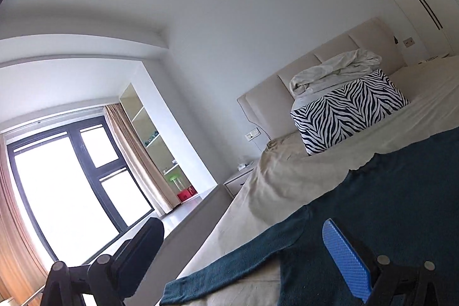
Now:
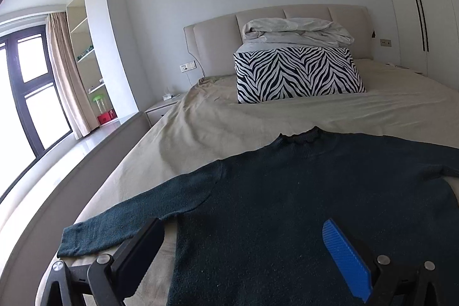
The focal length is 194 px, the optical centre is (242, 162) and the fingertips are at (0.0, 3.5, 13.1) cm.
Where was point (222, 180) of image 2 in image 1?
[310, 218]
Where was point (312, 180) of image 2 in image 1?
[382, 196]
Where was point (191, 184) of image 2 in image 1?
[286, 228]
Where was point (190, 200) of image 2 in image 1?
[287, 239]
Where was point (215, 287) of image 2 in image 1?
[316, 295]
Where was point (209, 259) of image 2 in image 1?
[309, 277]
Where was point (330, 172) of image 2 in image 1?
[394, 185]
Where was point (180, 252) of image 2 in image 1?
[284, 278]
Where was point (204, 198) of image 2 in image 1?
[299, 235]
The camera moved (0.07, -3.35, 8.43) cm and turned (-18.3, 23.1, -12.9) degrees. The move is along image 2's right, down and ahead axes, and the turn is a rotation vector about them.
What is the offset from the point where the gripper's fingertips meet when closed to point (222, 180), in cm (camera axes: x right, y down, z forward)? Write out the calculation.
In image 1: (310, 218)
Lens distortion: too large to triangulate
Depth ≈ 37.6 cm
Right of the camera = (x - centre x) × depth / focal length = (222 - 242) × 37.6 / 194 = -3.9 cm
Down from the camera = (y - centre y) × depth / focal length = (180 - 162) × 37.6 / 194 = 3.5 cm
From the fingertips = (right, down, depth) - fingertips = (-3.9, 3.5, 37.6) - (0.0, 3.5, 13.1) = (-3.9, 0.0, 24.5) cm
Between the fingers? no
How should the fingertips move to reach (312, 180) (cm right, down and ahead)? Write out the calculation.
In image 1: (382, 196)
Lens distortion: too large to triangulate
Depth ≈ 32.5 cm
Right of the camera ≈ 12.5 cm
Down from the camera ≈ 3.2 cm
From the fingertips = (right, down, depth) - fingertips = (12.5, 3.2, 32.5) - (0.0, 3.5, 13.1) = (12.5, -0.3, 19.4) cm
Between the fingers? no
